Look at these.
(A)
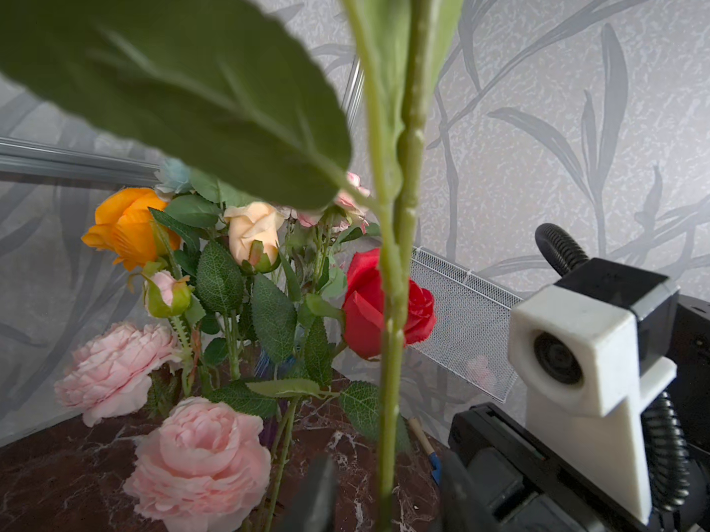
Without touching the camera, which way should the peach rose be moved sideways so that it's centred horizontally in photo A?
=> right
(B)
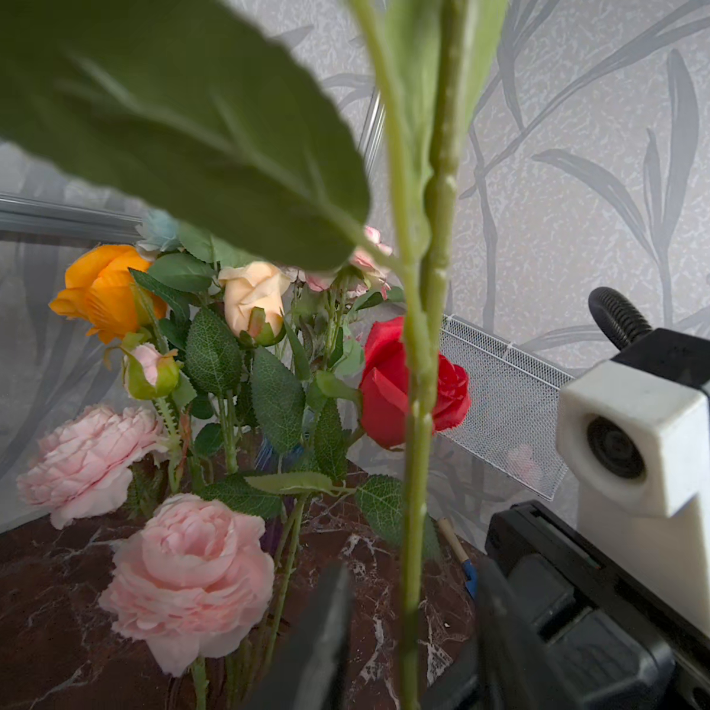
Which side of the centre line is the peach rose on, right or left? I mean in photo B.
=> left
